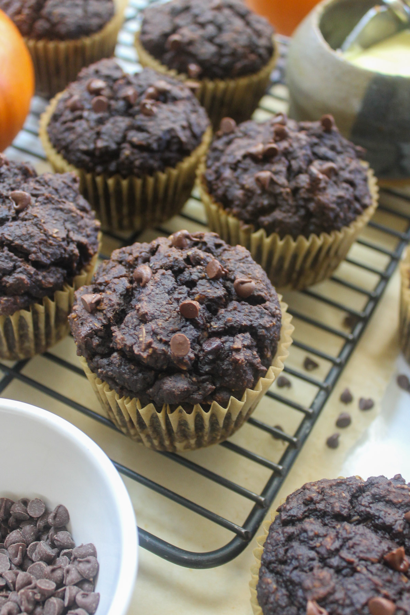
> Any idea how wide the chocolate chip muffin at column 179, row 323 is?
67 mm
> What distance is the chocolate chip muffin at column 179, row 323 from the camera at?
258 mm
